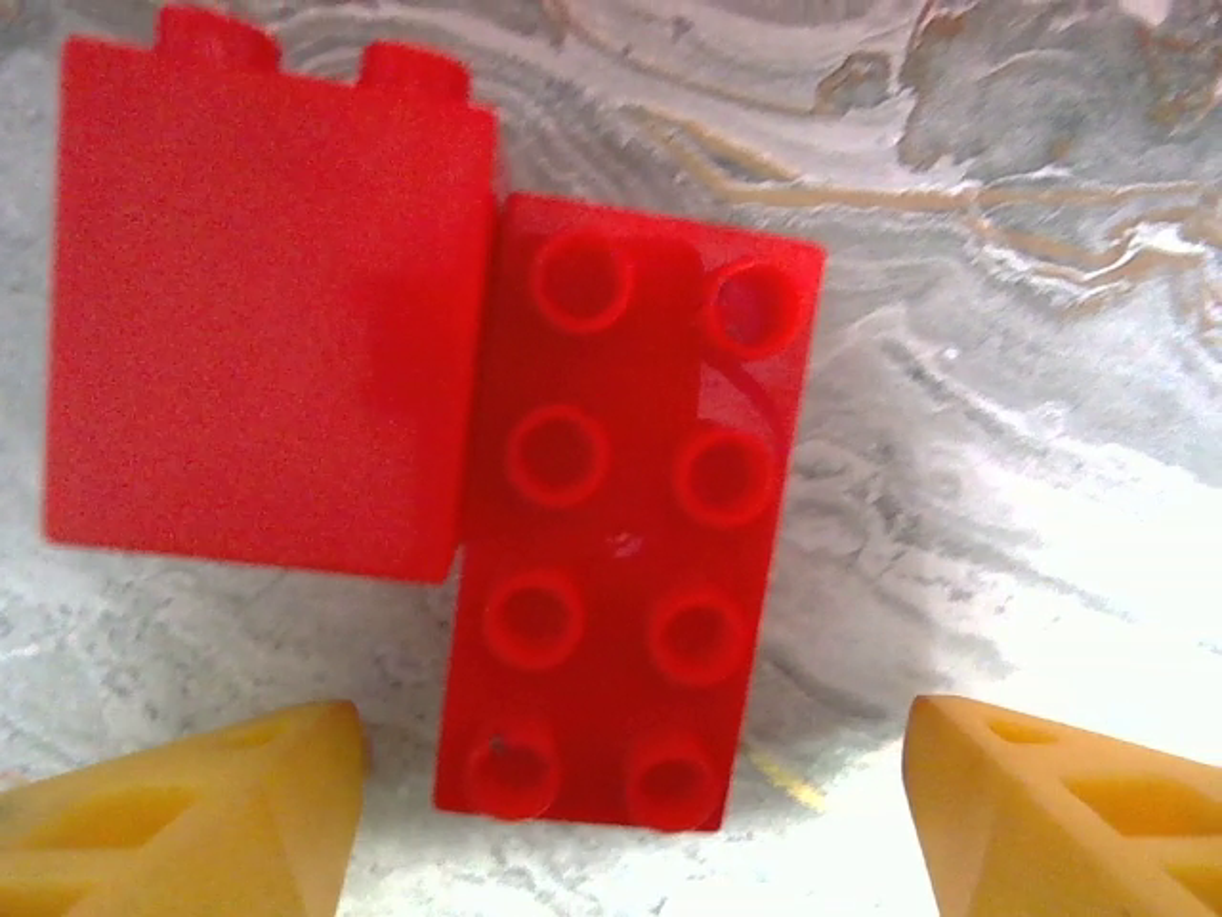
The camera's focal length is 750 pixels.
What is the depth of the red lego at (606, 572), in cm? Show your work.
Physical size: about 6.3 cm
Opposite edges: (565, 819), (666, 218)
Size in the image = sqrt((666 - 565)^2 + (819 - 218)^2) = 609 px
Depth = focal length * physical size / size in the image = 750 * 6.3 / 609 = 7.8 cm
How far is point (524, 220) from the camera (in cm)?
7.0
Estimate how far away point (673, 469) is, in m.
0.07
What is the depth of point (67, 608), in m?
0.09
